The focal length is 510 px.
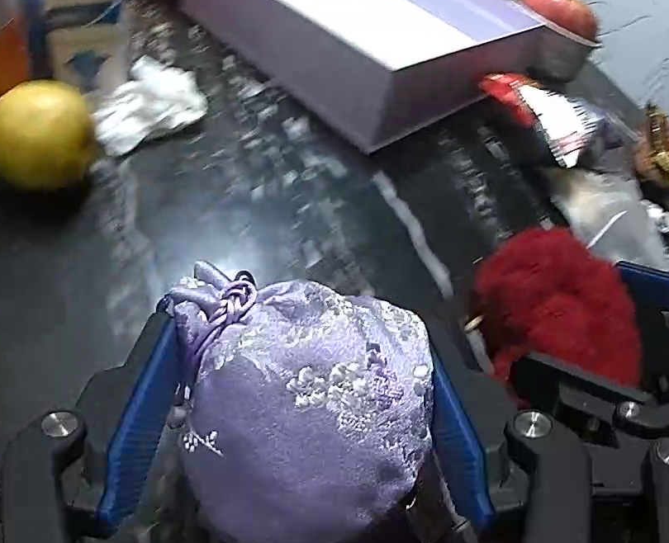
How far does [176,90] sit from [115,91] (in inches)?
1.42

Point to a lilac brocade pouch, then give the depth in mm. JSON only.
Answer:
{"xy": [306, 412], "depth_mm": 96}

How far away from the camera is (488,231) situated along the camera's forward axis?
0.28 metres

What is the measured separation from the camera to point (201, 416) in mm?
102

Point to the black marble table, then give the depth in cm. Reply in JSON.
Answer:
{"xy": [260, 197], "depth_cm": 25.8}

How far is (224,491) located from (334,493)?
0.02m

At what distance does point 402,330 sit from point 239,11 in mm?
296

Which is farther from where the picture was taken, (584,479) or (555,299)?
(555,299)

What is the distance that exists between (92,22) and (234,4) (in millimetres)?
128

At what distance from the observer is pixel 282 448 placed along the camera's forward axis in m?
0.09

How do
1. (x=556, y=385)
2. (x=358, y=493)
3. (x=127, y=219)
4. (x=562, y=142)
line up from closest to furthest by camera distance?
1. (x=358, y=493)
2. (x=556, y=385)
3. (x=127, y=219)
4. (x=562, y=142)

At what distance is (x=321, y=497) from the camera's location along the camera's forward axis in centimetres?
9.3

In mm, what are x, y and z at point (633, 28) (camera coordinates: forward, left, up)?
(545, -419, 308)

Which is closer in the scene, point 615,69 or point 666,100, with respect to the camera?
point 666,100

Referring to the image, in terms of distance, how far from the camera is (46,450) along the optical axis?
0.07 meters

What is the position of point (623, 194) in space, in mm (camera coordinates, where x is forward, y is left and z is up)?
(282, -185, 42)

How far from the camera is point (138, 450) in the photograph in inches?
3.26

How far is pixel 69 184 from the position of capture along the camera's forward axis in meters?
0.22

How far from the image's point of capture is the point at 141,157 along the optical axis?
0.26 meters
